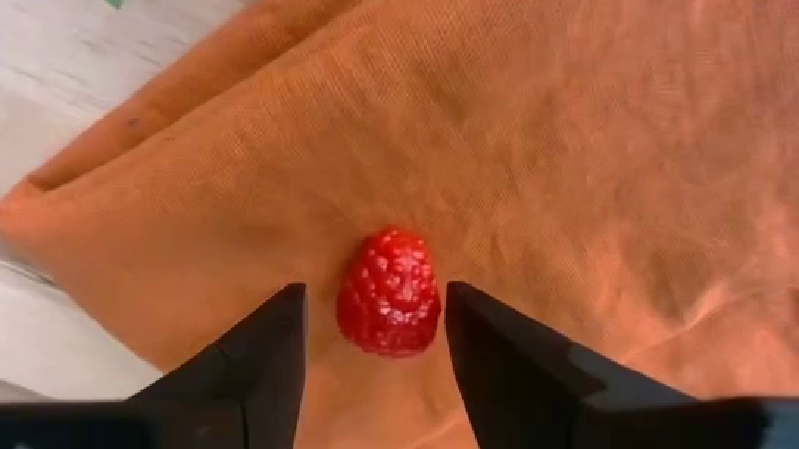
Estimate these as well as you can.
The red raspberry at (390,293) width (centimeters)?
2.1 cm
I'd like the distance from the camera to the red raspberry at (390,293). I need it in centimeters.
9.8 cm
